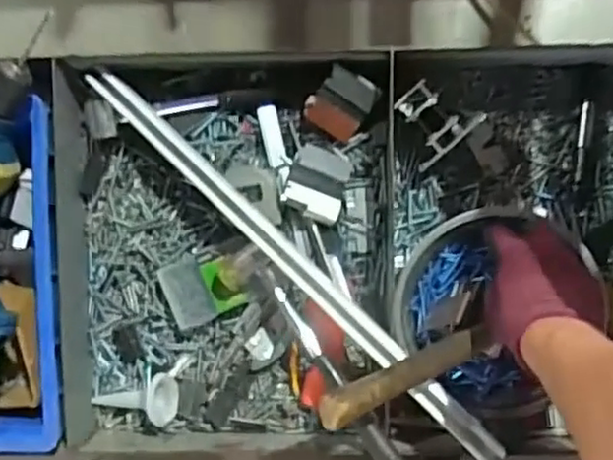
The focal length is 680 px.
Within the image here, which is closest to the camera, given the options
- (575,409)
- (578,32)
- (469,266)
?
(575,409)

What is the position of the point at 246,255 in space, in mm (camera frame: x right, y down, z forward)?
(-61, 26, 698)

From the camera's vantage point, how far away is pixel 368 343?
653 millimetres

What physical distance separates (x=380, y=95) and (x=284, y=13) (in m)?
0.730

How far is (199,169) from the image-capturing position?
2.314ft

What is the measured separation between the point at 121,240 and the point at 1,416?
0.221m

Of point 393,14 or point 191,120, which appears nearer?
point 191,120

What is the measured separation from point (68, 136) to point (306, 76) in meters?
0.264

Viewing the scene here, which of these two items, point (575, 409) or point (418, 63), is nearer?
point (575, 409)

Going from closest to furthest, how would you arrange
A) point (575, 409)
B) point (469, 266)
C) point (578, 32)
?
point (575, 409)
point (469, 266)
point (578, 32)

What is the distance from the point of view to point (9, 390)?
715 millimetres

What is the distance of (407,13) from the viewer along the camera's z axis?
1242mm

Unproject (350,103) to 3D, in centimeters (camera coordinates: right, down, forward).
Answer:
(4.6, -13.1, 71.8)

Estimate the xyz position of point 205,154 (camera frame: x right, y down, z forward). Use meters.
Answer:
(-0.110, -0.082, 0.750)

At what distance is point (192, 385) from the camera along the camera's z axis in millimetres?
747

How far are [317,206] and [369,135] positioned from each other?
102mm

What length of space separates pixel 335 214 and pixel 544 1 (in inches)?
29.49

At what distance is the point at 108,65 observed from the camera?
2.422 ft

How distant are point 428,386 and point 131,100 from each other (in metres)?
0.415

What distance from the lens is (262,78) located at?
74.9 centimetres

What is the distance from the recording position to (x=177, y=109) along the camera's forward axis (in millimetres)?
748

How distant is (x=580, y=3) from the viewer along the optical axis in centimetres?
121.1

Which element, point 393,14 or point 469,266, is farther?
point 393,14
